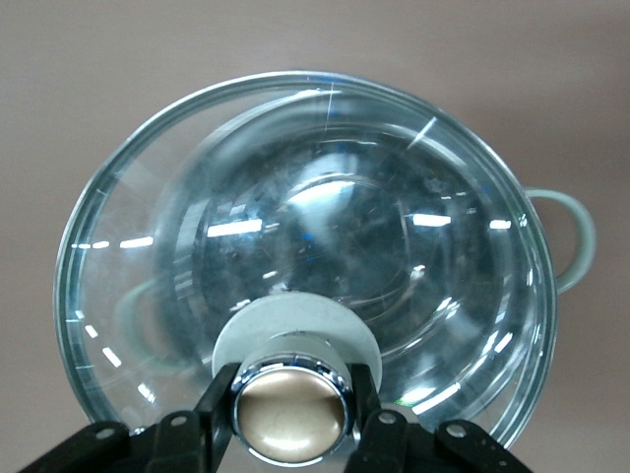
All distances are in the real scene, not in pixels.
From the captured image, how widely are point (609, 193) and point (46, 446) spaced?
65.3 centimetres

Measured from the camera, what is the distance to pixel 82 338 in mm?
197

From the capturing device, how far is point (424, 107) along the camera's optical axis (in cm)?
15.8

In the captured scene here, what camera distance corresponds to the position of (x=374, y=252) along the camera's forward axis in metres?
0.199

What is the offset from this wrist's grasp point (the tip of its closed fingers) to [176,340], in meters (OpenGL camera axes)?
(-0.066, 0.009, -0.041)

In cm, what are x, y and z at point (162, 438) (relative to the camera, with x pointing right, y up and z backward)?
(-4.3, -5.5, -10.5)

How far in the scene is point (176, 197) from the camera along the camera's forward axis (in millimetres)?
180

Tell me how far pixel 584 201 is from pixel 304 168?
0.286m

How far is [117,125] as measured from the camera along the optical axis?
0.348 meters

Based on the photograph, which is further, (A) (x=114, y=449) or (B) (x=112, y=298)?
(B) (x=112, y=298)

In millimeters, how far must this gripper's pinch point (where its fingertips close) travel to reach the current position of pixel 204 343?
69

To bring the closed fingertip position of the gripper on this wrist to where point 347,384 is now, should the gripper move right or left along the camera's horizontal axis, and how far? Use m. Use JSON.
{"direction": "right", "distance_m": 0.021}

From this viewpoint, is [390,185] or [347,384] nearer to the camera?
[347,384]

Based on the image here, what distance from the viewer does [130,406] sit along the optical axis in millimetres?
208

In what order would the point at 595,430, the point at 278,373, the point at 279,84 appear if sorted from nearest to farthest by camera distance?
the point at 278,373
the point at 279,84
the point at 595,430

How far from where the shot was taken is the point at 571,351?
0.370m

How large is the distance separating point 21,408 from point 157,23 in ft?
1.458

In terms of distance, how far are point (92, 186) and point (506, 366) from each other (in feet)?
0.686

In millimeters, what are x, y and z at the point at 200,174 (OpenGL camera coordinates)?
(-55, 31, -177)

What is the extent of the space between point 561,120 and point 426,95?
0.116 meters

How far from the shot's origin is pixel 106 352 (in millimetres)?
204

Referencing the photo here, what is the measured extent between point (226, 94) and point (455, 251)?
0.429 feet

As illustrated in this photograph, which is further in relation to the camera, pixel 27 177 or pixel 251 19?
pixel 27 177

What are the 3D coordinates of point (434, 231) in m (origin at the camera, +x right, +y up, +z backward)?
(0.058, 0.005, -0.191)

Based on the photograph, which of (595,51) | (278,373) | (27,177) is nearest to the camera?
(278,373)

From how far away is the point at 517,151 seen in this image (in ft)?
1.079

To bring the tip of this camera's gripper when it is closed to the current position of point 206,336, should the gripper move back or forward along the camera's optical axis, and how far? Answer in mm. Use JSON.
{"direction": "forward", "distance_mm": 44}
